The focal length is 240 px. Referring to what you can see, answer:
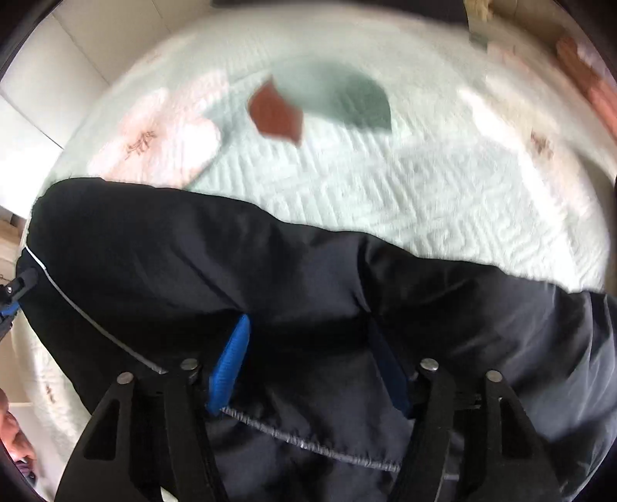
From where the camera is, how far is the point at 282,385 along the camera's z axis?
4.47 inches

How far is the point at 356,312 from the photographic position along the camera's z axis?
0.386ft

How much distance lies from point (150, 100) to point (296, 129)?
9.30 inches

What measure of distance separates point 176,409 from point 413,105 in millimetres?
242

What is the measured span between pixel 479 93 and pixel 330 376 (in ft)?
0.996

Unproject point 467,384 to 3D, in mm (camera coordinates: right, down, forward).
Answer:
(59, 48, 64)

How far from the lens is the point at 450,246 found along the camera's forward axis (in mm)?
126

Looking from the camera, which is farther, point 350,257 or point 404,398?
point 350,257

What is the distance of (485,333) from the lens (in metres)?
0.100

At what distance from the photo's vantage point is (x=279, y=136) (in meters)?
0.156

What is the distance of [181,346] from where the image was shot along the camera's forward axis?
0.383 ft

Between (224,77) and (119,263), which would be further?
(224,77)

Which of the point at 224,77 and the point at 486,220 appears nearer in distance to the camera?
the point at 486,220

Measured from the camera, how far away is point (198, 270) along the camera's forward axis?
12.5cm

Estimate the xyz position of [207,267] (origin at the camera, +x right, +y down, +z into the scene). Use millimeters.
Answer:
(-56, 6, 125)

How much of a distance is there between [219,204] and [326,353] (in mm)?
107

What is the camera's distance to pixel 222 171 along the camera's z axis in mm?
154
